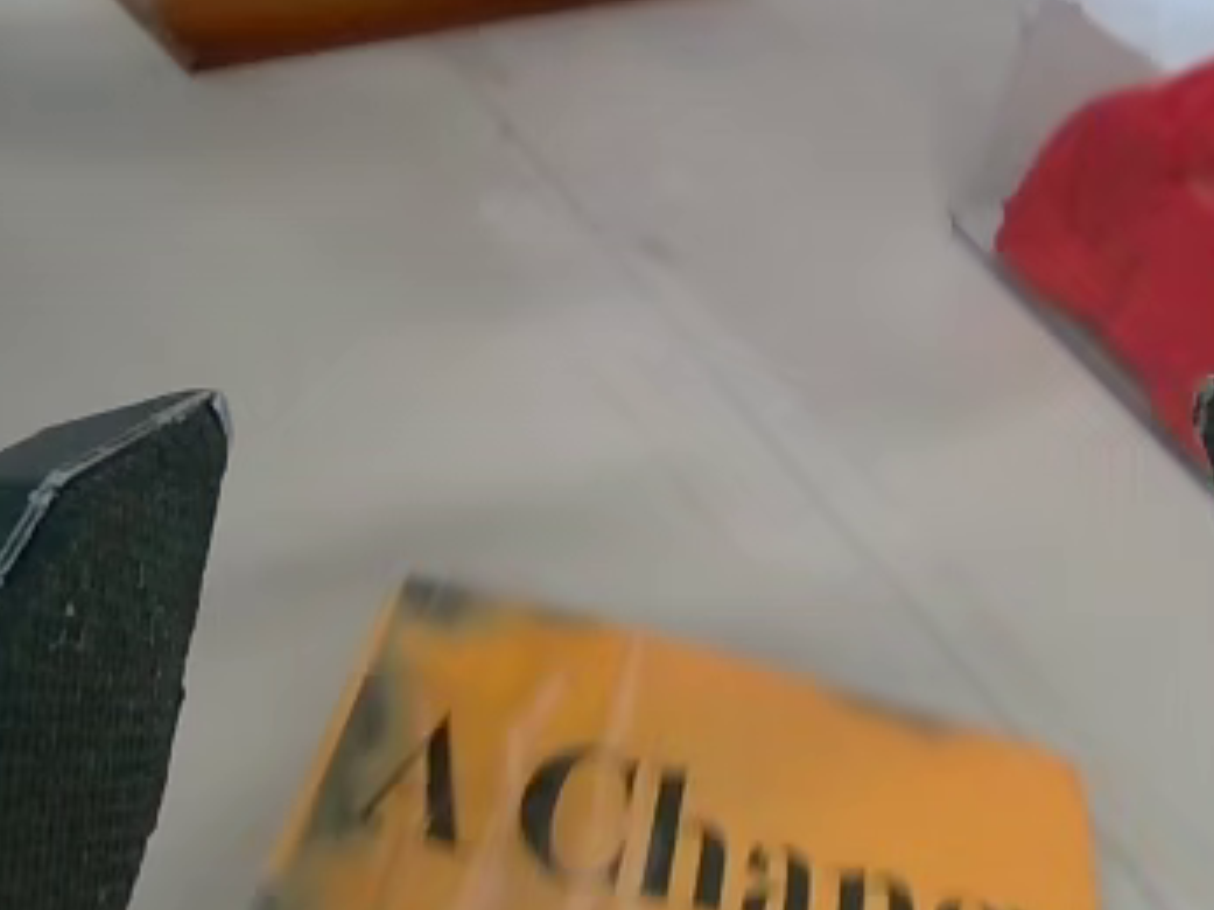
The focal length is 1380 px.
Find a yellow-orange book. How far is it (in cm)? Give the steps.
Position in the image: (603, 873)
Endpoints: (278, 852), (1089, 852)
Span in pixels = 1089 - 278 = 811 px
Actual span ≈ 16.4 cm
Distance = focal length * actual span / span in pixels = 1380 * 16.4 / 811 = 27.9 cm
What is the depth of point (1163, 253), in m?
0.44
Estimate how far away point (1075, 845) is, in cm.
28.2
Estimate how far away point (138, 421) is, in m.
0.09
